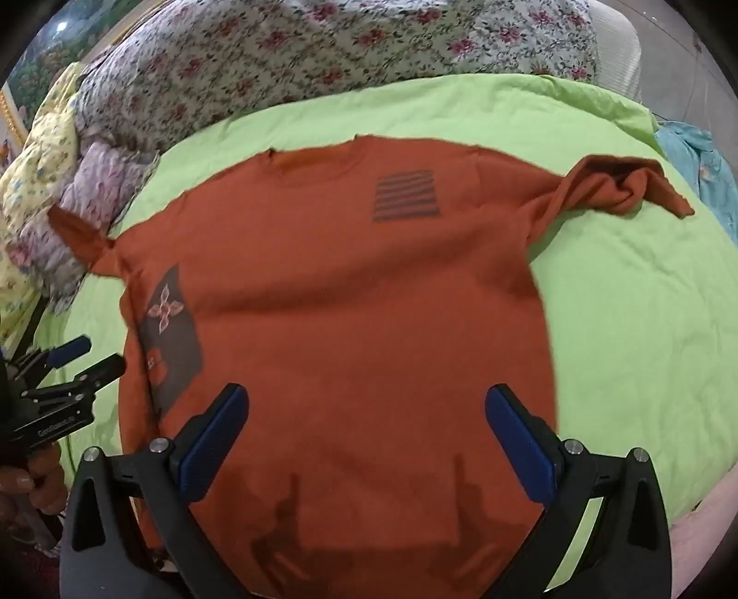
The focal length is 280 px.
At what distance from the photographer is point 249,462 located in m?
0.174

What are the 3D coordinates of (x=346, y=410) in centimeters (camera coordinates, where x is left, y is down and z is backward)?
(1.6, 7.6, -19.1)

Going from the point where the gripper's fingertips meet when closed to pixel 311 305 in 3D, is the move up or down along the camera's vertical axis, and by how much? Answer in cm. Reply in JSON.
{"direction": "up", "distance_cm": 3.5}

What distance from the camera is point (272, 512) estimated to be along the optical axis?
0.152 m

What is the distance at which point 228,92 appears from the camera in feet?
1.331

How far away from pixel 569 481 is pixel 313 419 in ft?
0.559

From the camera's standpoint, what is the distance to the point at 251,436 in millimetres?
185

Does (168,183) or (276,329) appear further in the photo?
(168,183)

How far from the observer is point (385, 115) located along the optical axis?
429 mm

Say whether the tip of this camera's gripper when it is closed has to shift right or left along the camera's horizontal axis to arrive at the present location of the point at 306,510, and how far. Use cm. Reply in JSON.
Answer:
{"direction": "left", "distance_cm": 4.3}

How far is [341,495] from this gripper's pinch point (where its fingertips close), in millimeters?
98

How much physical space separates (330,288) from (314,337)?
0.147 ft

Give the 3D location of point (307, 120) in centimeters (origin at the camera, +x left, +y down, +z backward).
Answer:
(11.4, -34.1, -44.4)

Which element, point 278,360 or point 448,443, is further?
point 278,360

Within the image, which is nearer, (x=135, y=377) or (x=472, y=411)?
(x=472, y=411)

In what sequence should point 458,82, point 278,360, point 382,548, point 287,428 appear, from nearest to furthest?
point 382,548
point 287,428
point 278,360
point 458,82

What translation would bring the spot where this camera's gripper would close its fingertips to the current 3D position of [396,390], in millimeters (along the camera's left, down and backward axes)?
(-19, 25, -67)

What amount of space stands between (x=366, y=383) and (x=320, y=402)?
0.036 m

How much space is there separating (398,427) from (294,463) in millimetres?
78

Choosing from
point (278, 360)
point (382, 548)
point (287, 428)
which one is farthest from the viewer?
point (278, 360)

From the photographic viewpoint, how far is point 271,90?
42.0cm

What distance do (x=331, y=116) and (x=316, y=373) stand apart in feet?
1.535

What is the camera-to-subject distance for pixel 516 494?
138 millimetres

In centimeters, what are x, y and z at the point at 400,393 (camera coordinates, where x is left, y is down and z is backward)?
(-2.2, 6.4, -19.5)

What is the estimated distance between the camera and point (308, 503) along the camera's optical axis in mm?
156

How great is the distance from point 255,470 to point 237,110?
0.622m

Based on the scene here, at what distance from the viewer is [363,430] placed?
0.601 feet
